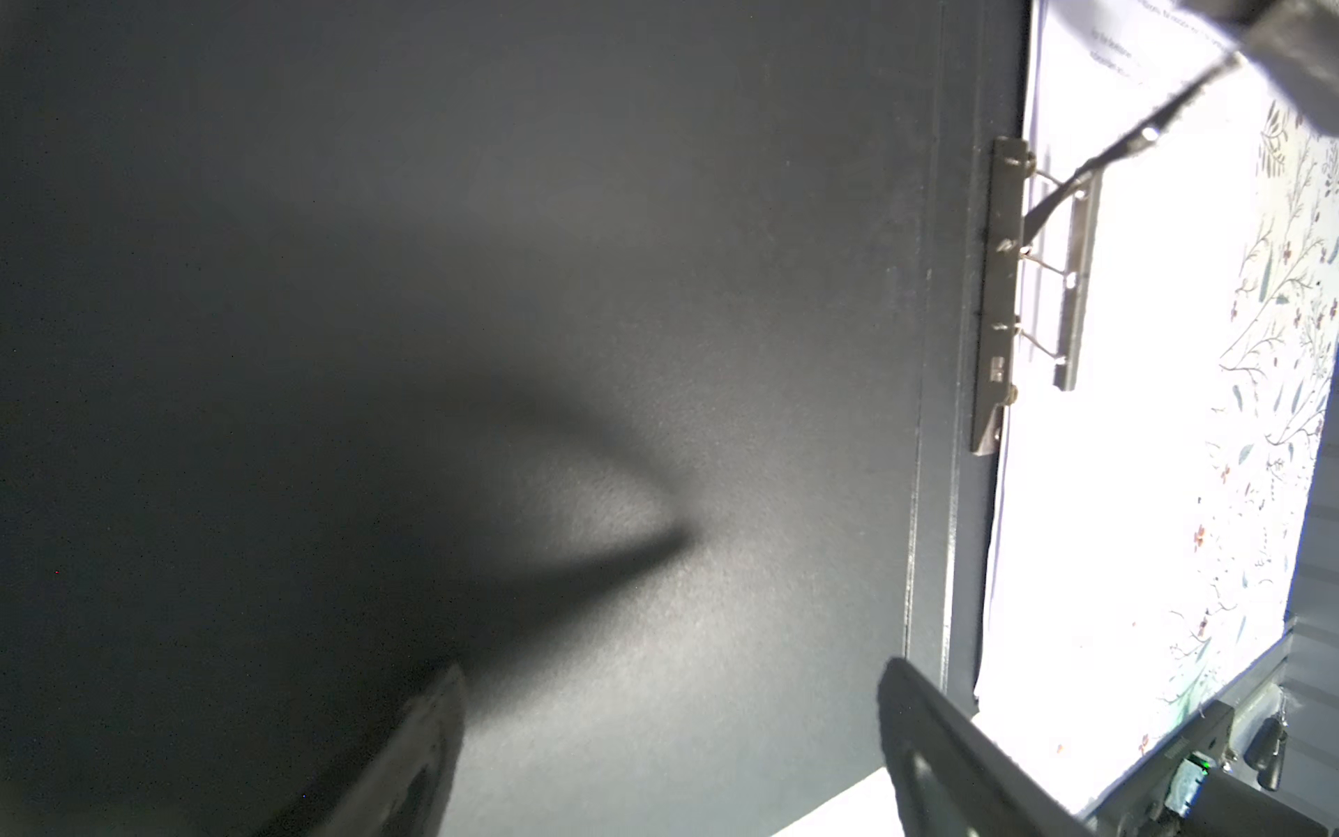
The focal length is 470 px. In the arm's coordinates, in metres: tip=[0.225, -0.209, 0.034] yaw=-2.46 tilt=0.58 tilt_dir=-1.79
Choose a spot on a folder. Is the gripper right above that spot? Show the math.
Folder: at (508, 290)
Going straight down, the gripper lands at: (625, 636)
Offset right in the picture ≈ -0.024 m
Offset up in the picture ≈ 0.074 m
Picture right, in the arm's axes = (cos(yaw), sin(yaw)) = (cos(-2.46), sin(-2.46)) = (-0.777, -0.630)
Picture up, in the arm's axes = (-sin(yaw), cos(yaw)) = (0.630, -0.777)
Move = offset right × picture right + offset up × picture up = -0.024 × (-0.777, -0.630) + 0.074 × (0.630, -0.777) = (0.065, -0.042) m
Target = tip + move = (0.225, -0.209) + (0.065, -0.042) = (0.290, -0.251) m
Length of the move = √(0.065² + (-0.042)²) = 0.077 m
Lined up (within 0.02 m)? 0.077 ≥ 0.02, so no
